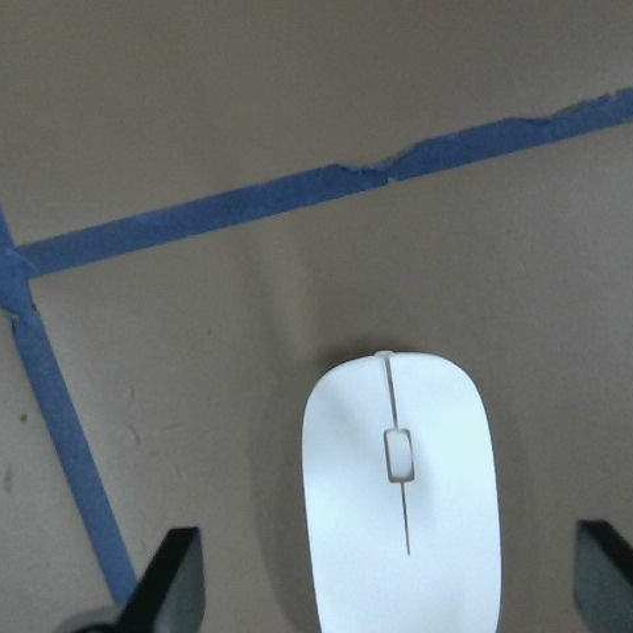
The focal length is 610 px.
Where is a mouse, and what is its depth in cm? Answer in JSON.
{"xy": [398, 513], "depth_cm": 18.7}
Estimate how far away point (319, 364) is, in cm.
19.6
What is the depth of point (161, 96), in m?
0.176
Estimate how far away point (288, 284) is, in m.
0.190
